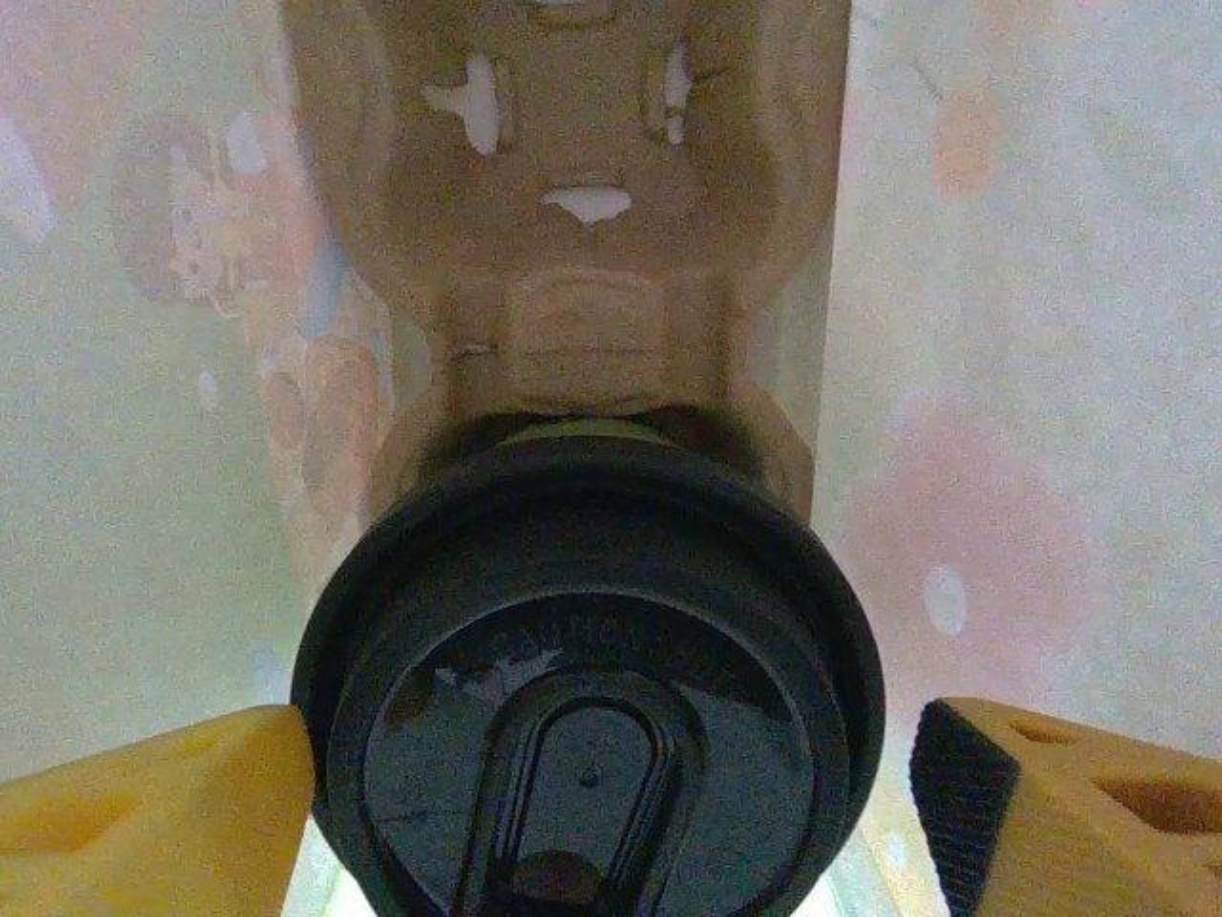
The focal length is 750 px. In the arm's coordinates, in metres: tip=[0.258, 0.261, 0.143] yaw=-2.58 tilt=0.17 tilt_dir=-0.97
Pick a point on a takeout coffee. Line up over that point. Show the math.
Takeout coffee: pixel (589, 574)
Going straight down, the gripper lands at: (614, 744)
Error right in the picture ≈ -0.003 m
Error up in the picture ≈ 0.023 m
Picture right, in the arm's axes = (cos(yaw), sin(yaw)) = (cos(-2.58), sin(-2.58)) = (-0.846, -0.533)
Picture up, in the arm's axes = (-sin(yaw), cos(yaw)) = (0.533, -0.846)
Move = error right × picture right + error up × picture up = -0.003 × (-0.846, -0.533) + 0.023 × (0.533, -0.846) = (0.015, -0.018) m
Target = tip + move = (0.258, 0.261) + (0.015, -0.018) = (0.273, 0.243) m
Length of the move = √(0.015² + (-0.018)²) = 0.023 m
Lined up already (within 0.02 m)? 0.023 ≥ 0.02, so no
